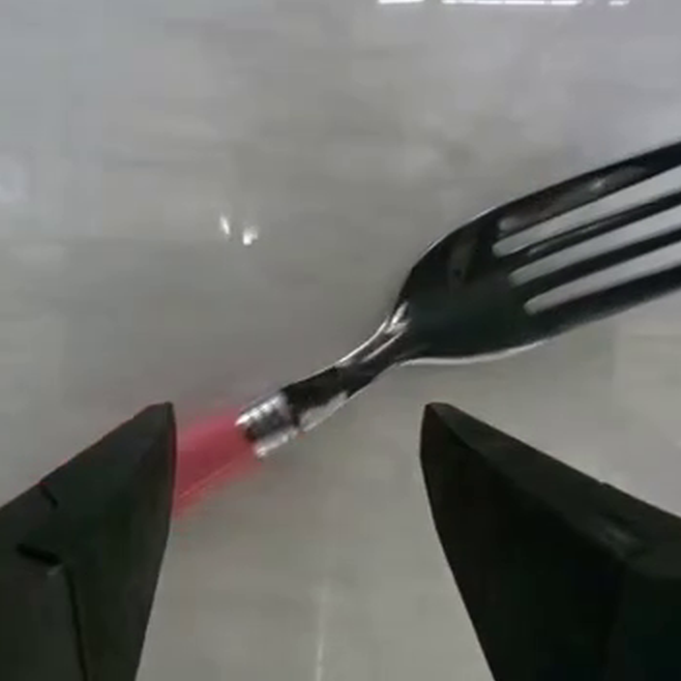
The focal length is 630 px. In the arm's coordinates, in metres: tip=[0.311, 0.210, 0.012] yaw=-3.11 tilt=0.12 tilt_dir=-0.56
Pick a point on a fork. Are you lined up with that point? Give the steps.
Fork: pixel (471, 304)
Where the gripper would land: (316, 385)
Error right in the image ≈ 0.031 m
Error up in the image ≈ 0.018 m
Image right, in the arm's axes = (cos(yaw), sin(yaw)) = (cos(-3.11), sin(-3.11)) = (-1.000, -0.032)
Image up, in the arm's axes = (-sin(yaw), cos(yaw)) = (0.032, -1.000)
Move = error right × image right + error up × image up = 0.031 × (-1.000, -0.032) + 0.018 × (0.032, -1.000) = (-0.030, -0.019) m
Goal = tip + move = (0.311, 0.210) + (-0.030, -0.019) = (0.281, 0.191) m
Distance to move = √((-0.030)² + (-0.019)²) = 0.036 m
Lined up (within 0.02 m)? 0.036 ≥ 0.02, so no
